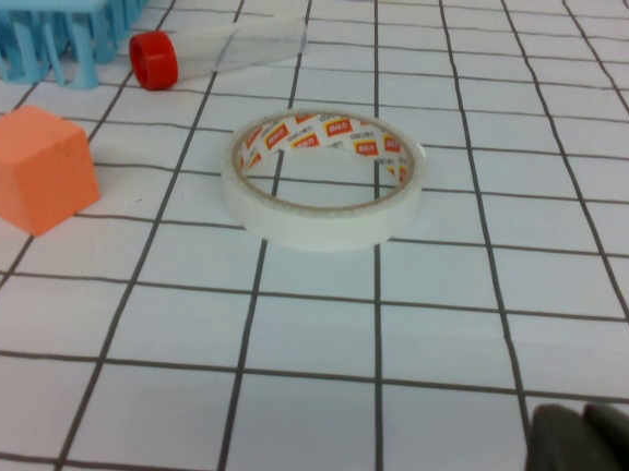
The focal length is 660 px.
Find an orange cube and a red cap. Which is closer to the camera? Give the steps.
Orange cube: at (28, 158), depth ~ 26.7 cm
Red cap: at (153, 55), depth ~ 37.9 cm
Compare the depths: 26.7 < 37.9
Answer: orange cube
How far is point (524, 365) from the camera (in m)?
0.25
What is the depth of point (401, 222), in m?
0.30
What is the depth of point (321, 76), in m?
0.42
